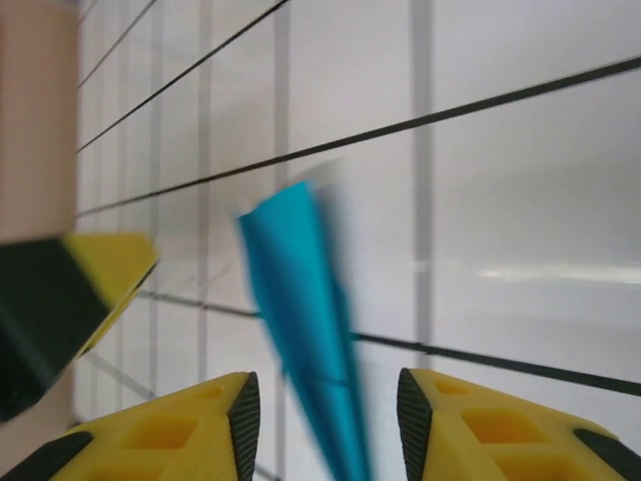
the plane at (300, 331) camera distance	216 millimetres
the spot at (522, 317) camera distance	144 millimetres
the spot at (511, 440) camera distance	69 millimetres
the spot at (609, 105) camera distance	126 millimetres
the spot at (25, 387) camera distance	151 millimetres
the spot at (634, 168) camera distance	121 millimetres
